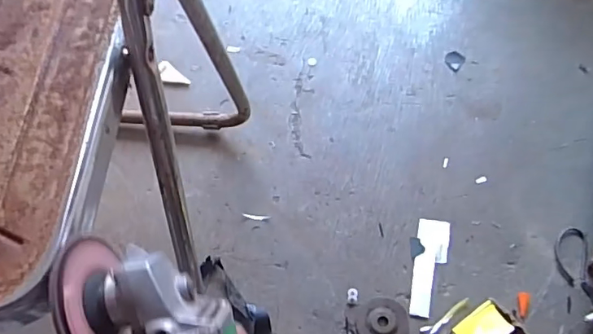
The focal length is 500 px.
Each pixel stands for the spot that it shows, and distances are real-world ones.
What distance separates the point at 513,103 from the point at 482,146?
98 millimetres

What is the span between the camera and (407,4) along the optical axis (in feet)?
3.23

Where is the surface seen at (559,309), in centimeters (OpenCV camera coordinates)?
(38.0, 20.7, 69.7)

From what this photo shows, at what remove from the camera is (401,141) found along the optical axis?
2.751 feet

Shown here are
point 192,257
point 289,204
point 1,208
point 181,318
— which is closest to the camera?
point 181,318

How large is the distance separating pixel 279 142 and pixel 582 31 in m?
0.59

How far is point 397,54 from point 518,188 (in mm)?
323

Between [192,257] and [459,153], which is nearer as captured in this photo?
[192,257]

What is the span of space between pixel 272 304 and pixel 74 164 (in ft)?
1.38

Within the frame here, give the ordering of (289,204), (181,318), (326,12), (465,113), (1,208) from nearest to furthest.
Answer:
(181,318), (1,208), (289,204), (465,113), (326,12)

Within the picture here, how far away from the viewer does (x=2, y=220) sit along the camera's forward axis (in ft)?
1.12

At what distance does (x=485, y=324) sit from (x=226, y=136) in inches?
19.85

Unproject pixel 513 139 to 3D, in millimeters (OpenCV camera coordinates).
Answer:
(359, -41, 830)

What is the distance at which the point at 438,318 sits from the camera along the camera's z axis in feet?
2.27

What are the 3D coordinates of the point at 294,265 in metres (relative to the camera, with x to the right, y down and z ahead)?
(-0.002, 0.150, 0.739)

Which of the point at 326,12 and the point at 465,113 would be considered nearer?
the point at 465,113

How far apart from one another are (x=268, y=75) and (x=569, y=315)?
0.62 metres

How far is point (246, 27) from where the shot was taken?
0.98 metres

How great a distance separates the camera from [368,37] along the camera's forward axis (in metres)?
0.95

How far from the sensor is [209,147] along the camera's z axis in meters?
0.85

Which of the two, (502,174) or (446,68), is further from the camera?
(446,68)

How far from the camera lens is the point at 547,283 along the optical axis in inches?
28.11

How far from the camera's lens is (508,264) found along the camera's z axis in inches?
28.72
